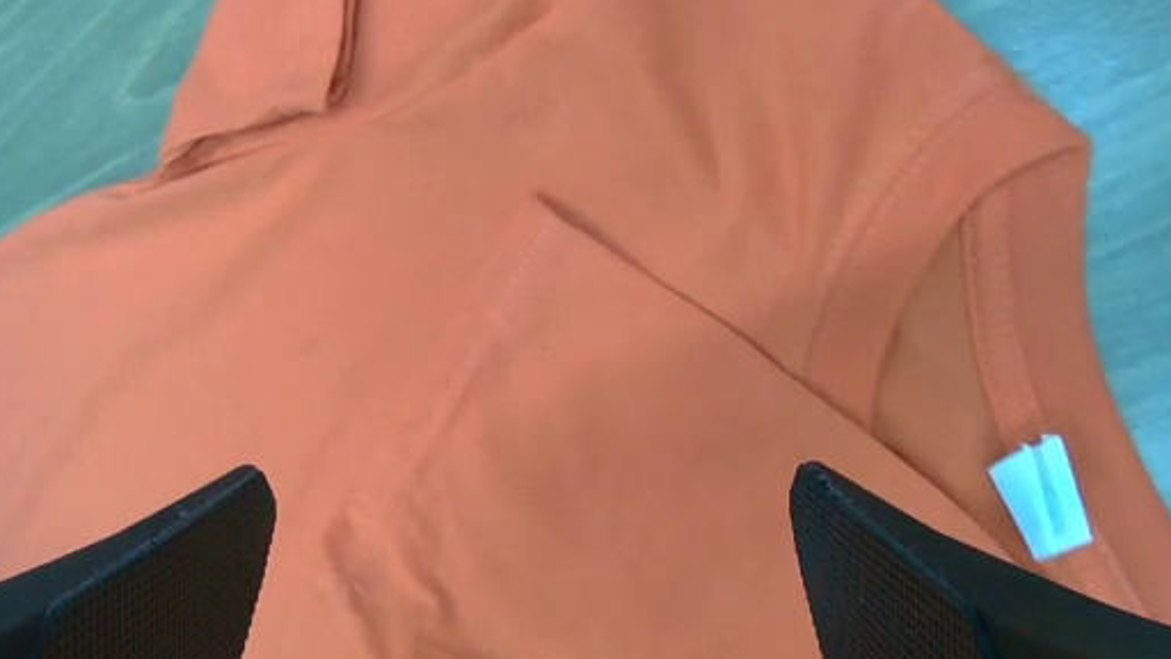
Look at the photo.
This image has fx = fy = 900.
> right or left: where does the white label have to go to get to the chest pocket?
(A) left
(B) right
(A)
> Is the width of the white label shorter than 30 mm?
(A) No
(B) Yes
(B)
